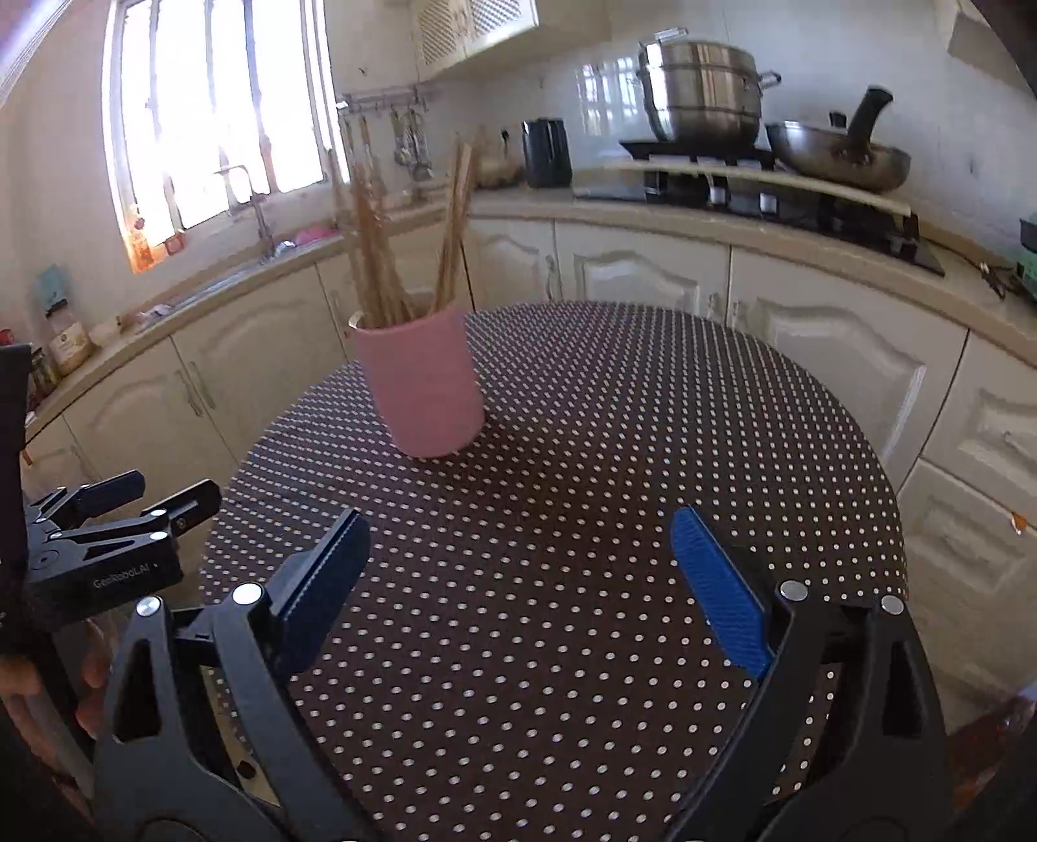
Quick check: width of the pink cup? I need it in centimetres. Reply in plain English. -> 8.1 cm wide.
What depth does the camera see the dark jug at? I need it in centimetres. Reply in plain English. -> Looks like 108.8 cm.
